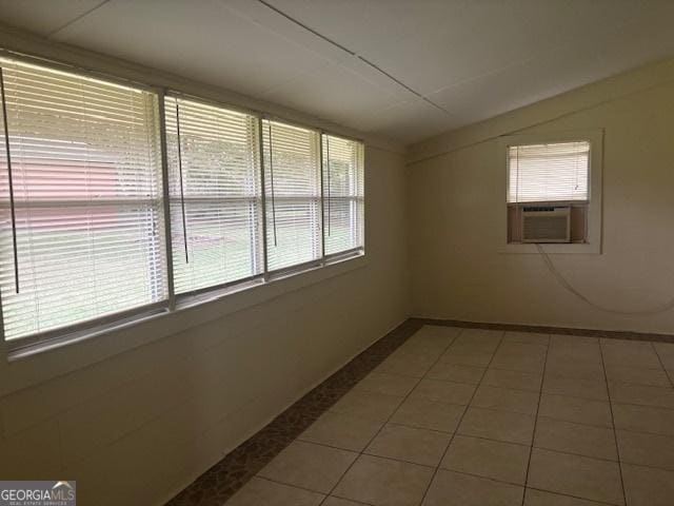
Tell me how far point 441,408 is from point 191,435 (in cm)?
167

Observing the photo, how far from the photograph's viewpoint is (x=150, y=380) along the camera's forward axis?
223cm

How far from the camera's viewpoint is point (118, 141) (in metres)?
2.07

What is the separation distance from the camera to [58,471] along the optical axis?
1836mm

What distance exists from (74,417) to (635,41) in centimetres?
439

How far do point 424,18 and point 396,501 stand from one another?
2.34 m

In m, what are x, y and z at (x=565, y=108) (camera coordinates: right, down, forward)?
(2.31, -1.47, 4.93)

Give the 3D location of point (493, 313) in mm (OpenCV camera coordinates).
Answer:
(1766, 684, 5484)

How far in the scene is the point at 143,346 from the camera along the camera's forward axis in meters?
2.19

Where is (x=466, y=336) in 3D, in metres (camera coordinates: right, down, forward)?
(1.33, 0.87, 5.02)

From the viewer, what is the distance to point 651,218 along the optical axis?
15.7ft

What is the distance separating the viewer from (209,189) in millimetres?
2602

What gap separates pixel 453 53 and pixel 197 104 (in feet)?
5.14

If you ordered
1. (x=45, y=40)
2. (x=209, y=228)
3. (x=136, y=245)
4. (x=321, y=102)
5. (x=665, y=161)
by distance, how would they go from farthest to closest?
(x=665, y=161) > (x=321, y=102) > (x=209, y=228) > (x=136, y=245) > (x=45, y=40)

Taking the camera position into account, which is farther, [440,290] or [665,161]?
[440,290]

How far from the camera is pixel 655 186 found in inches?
187

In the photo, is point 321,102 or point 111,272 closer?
point 111,272

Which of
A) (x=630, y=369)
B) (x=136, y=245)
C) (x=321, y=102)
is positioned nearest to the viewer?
(x=136, y=245)

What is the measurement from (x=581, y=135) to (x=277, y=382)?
3.91 metres

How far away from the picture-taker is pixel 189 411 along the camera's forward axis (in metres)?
2.48

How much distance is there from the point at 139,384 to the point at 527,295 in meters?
4.32

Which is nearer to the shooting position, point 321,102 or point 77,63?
point 77,63

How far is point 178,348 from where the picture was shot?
2400mm
